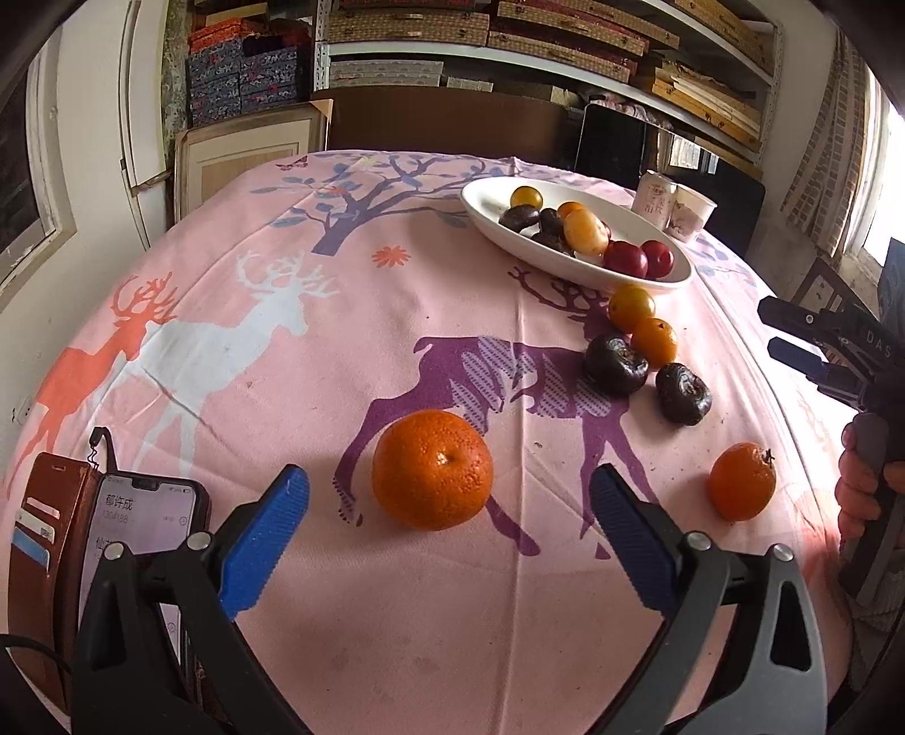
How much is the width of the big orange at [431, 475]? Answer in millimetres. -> 43 mm
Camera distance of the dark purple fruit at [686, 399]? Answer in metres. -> 0.174 m
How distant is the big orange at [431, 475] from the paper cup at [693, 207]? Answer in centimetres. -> 54.8 cm
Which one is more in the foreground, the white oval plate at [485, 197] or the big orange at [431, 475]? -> The big orange
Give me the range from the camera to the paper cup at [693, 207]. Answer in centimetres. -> 38.8 cm
